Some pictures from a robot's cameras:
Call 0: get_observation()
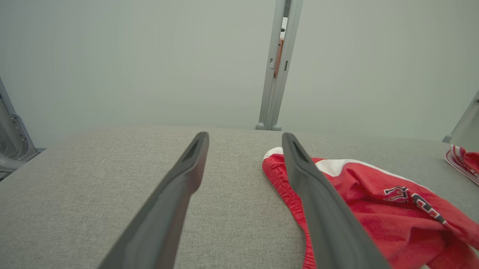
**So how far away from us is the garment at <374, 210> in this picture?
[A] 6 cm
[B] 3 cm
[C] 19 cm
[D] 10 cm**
C

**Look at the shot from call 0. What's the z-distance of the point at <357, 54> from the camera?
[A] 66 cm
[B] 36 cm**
A

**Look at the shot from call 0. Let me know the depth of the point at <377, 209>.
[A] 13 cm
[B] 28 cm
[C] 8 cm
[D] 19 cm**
D

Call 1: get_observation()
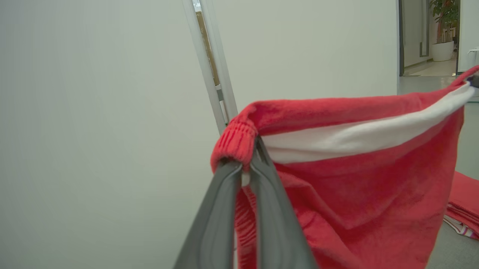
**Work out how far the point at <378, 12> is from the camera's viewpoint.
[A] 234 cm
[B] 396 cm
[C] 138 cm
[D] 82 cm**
D

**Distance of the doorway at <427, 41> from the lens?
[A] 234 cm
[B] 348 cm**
B

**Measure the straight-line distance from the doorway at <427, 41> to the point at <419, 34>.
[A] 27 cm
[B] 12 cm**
A

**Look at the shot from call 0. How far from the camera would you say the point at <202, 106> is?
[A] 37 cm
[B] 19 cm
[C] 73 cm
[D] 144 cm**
C

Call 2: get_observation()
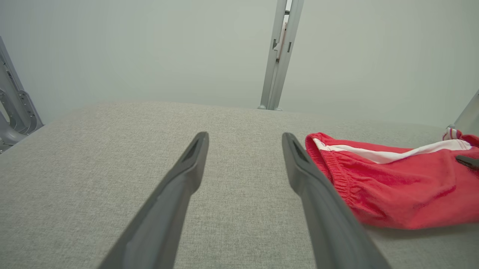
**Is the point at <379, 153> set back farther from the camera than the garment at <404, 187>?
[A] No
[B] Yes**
B

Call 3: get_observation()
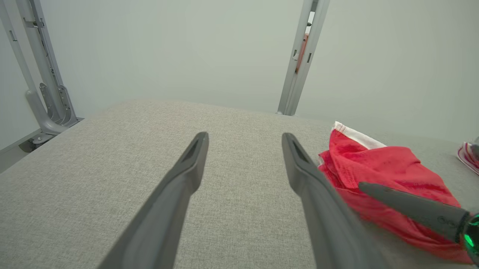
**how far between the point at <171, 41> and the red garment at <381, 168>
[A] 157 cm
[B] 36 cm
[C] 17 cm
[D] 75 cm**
D

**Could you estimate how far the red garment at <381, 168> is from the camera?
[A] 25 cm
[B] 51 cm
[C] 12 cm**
A

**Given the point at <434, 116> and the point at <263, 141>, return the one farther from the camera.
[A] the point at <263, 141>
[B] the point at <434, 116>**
B

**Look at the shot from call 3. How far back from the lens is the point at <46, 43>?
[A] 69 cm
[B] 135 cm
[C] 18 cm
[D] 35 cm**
A

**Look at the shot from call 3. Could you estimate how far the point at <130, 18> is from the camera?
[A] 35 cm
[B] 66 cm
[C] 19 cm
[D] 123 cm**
B

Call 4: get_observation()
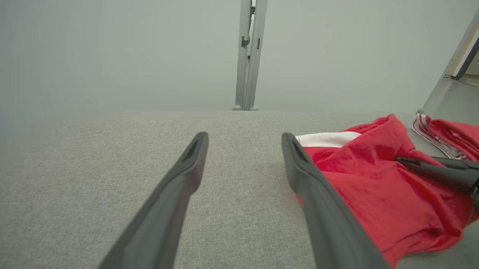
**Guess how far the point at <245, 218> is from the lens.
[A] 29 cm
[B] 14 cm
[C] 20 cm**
C

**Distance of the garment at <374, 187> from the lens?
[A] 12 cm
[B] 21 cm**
B

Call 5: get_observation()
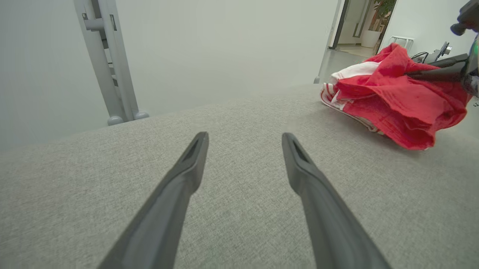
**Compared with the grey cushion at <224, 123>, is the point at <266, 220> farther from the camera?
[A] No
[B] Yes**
A

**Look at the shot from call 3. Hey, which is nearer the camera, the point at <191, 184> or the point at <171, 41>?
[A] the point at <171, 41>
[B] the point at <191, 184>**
B

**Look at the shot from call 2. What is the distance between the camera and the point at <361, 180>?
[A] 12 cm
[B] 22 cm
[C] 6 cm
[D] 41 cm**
B

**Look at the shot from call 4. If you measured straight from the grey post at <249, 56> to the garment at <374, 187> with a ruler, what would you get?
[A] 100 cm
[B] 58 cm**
B

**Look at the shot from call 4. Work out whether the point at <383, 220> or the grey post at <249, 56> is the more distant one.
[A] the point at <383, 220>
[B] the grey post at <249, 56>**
B

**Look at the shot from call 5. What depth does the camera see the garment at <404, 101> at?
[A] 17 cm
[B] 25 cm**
B

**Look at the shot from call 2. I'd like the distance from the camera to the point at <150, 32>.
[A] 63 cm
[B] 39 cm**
A

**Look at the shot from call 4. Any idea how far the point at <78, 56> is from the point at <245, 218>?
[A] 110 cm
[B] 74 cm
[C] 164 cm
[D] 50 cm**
B

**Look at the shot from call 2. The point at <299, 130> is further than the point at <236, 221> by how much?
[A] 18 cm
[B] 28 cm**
A

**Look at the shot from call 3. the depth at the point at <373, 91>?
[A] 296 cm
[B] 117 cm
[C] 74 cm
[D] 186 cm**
C

